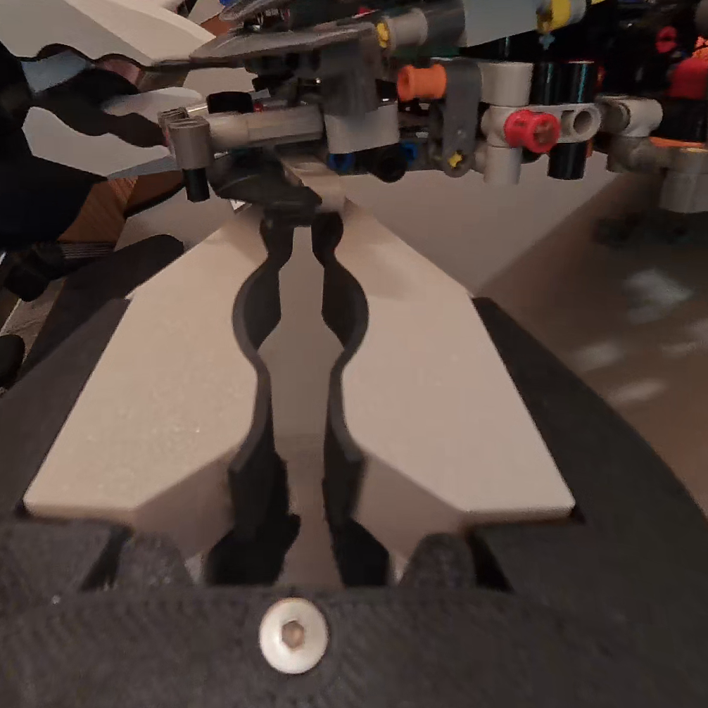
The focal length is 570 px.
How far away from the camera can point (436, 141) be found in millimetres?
115

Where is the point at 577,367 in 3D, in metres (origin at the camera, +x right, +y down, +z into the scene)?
(0.078, 0.001, 0.217)

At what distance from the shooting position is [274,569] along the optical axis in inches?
8.83

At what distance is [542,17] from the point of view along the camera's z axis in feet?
0.369

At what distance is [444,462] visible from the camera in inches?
2.91

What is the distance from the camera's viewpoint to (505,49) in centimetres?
12.1

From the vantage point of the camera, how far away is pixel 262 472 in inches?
3.13

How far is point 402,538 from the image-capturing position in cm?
7.8

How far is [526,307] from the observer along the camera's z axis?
0.781 ft

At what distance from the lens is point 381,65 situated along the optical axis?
91mm
